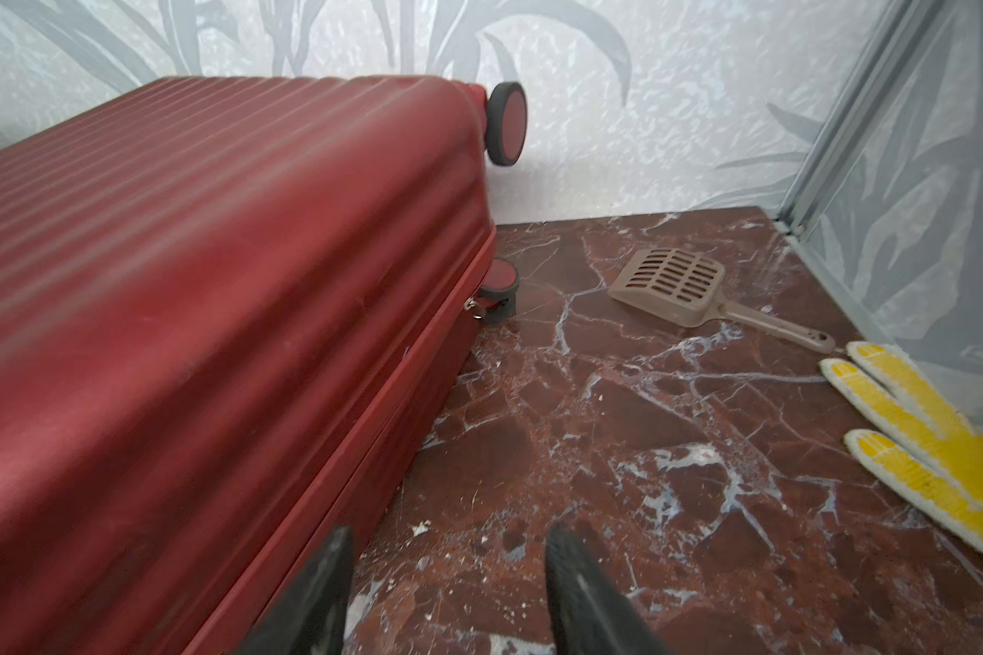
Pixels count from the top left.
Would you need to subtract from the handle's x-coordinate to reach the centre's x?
yes
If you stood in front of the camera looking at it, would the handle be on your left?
yes
